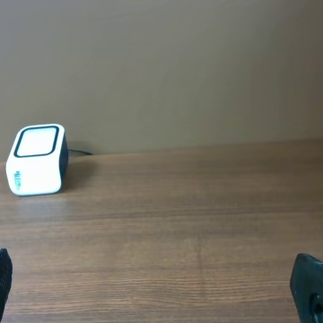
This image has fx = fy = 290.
### Checking: how far is the spot at (189, 66) from my camera right now?
1) 584 mm 2) 988 mm
1) 584 mm

### Give me the direct distance from the plain tan wall at (182, 62) to the spot at (311, 127).
1) 87 mm 2) 328 mm 3) 636 mm 4) 169 mm
2) 328 mm

### Find the distance between the plain tan wall at (182, 62) and the camera.
1) 351 mm 2) 951 mm 3) 578 mm
3) 578 mm

